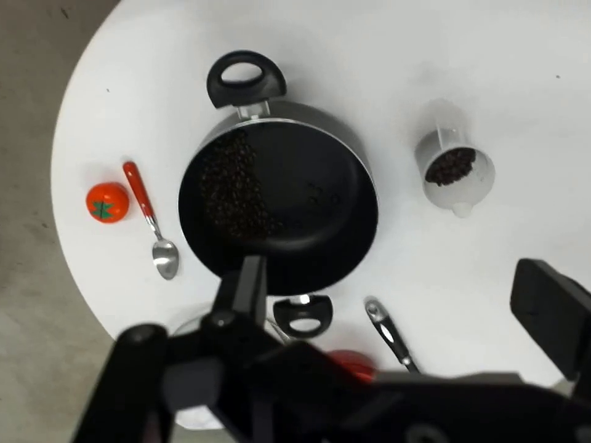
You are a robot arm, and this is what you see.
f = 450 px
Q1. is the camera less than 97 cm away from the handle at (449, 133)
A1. yes

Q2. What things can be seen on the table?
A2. A black pot, a clear cup with dark beans in it, a spoon with a red handle, a red tomato-like object and a utensil with a black handle can be seen.

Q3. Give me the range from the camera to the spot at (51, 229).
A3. 166.8 cm

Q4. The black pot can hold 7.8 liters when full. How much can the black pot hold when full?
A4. 7.8 liters

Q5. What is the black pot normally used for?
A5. It is normally used for cooking food.

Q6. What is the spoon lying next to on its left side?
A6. The spoon is lying next to a small red tomato-shaped object with a green top.

